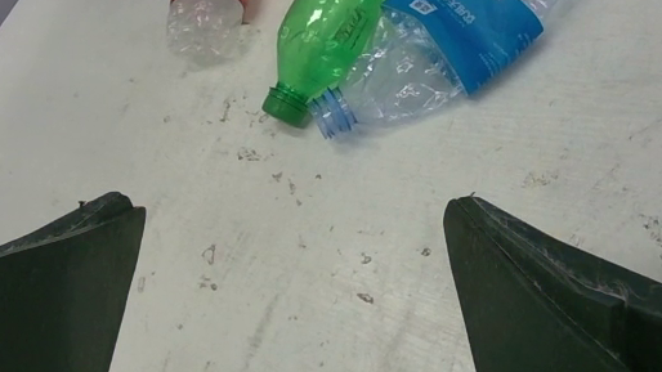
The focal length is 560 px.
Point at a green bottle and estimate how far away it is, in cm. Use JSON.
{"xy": [327, 28], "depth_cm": 38.7}
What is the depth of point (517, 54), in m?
0.352
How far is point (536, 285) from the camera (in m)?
0.094
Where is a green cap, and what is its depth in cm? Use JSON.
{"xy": [285, 106], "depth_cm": 39.9}
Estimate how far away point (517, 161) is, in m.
0.332
